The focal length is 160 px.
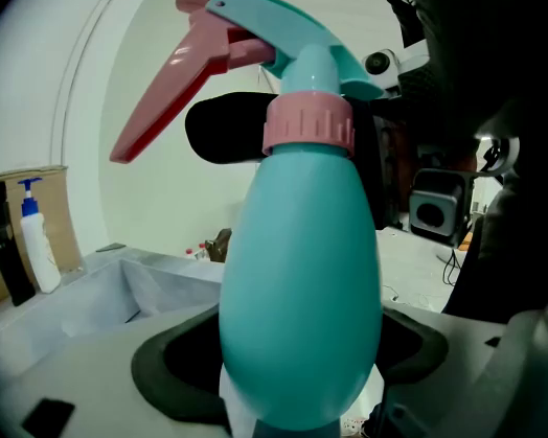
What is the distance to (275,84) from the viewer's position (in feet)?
7.117

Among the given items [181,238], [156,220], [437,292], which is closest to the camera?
[156,220]

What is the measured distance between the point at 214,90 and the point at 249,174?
0.952 m

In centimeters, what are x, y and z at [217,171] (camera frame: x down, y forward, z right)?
(-35.8, 117.8, -43.9)

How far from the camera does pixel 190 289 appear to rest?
8.48 inches

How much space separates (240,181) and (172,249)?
98.1 centimetres

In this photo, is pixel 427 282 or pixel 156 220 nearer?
pixel 156 220

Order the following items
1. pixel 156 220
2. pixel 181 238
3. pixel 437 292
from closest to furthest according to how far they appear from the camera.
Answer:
1. pixel 156 220
2. pixel 181 238
3. pixel 437 292

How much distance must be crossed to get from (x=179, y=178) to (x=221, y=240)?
46.8 centimetres

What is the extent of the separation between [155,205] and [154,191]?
6.3 cm

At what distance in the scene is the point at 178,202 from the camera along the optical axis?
82.6cm

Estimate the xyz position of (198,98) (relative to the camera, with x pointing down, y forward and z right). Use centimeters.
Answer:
(-75.2, 83.8, -49.9)

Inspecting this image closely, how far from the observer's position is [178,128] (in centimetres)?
75.1

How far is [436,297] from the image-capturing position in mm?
996

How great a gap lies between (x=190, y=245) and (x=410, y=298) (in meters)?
1.962

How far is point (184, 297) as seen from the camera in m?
0.221

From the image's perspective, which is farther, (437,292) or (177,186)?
(437,292)

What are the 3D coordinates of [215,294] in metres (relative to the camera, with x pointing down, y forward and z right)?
(0.104, 0.205, -0.083)

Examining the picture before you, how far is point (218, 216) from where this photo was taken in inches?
48.05

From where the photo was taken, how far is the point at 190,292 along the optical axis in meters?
0.216

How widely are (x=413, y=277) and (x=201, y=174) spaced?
2.377 metres

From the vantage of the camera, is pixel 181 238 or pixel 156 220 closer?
pixel 156 220

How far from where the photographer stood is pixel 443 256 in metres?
1.545
